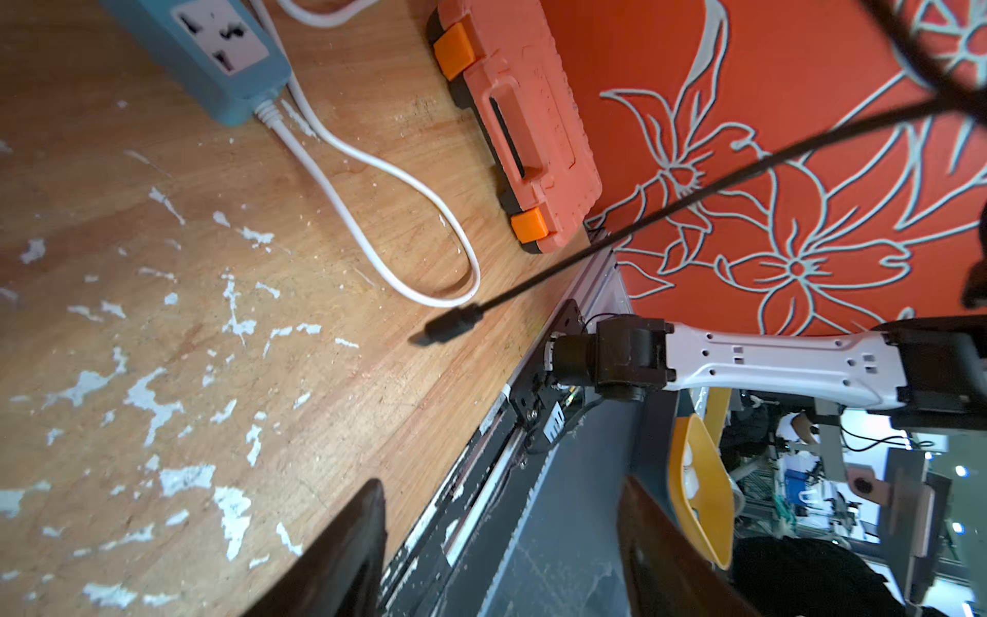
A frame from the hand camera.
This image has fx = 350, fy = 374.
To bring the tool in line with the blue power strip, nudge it left.
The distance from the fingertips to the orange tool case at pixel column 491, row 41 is 398 mm.
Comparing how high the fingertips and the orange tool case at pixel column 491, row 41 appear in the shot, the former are lower.
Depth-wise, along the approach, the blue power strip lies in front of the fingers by 167 mm.
